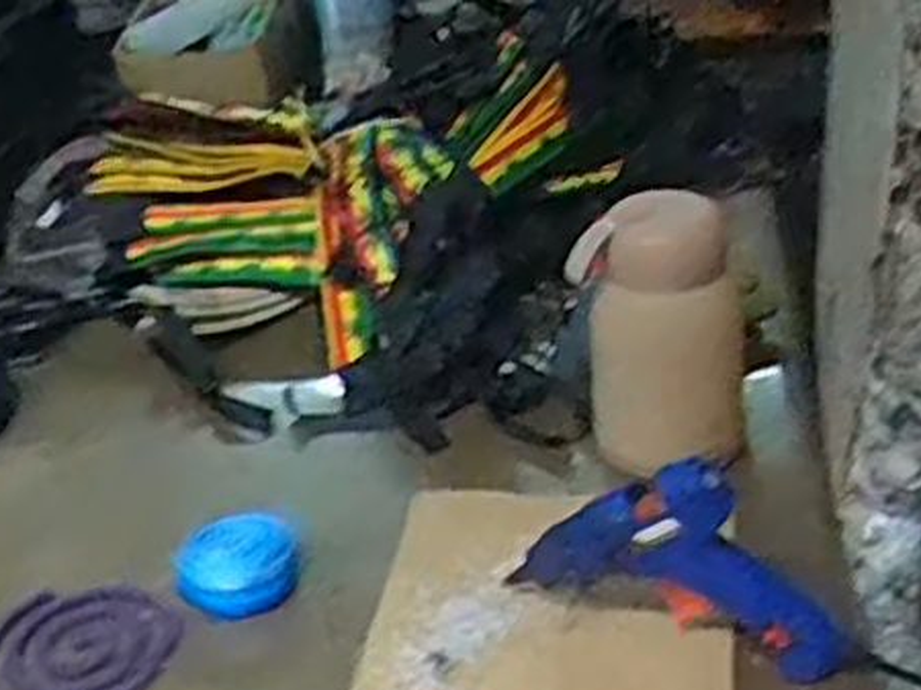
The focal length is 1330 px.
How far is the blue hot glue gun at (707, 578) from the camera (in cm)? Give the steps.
Endpoints: (528, 548), (856, 660)
Physical size ≈ 14.3 cm
Apparent size = √((856 − 528)² + (660 − 548)²) = 347 px
Depth = focal length × physical size ÷ apparent size = 1330 × 14.3 ÷ 347 = 54.8 cm
